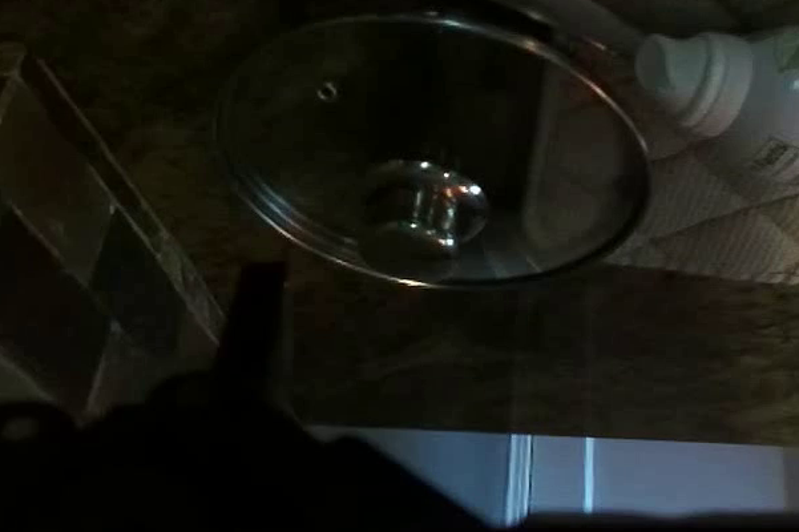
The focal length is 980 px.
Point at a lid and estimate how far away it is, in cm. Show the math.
Pixel: (431, 153)
Edge pixels: (221, 149), (644, 149)
Size in pixels = 644 - 221 = 423 px
True size ~ 18.8 cm
Depth = focal length * true size / size in pixels = 980 * 18.8 / 423 = 43.6 cm
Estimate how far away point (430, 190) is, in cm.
40.9
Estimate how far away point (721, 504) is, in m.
1.89
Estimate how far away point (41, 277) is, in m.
0.42
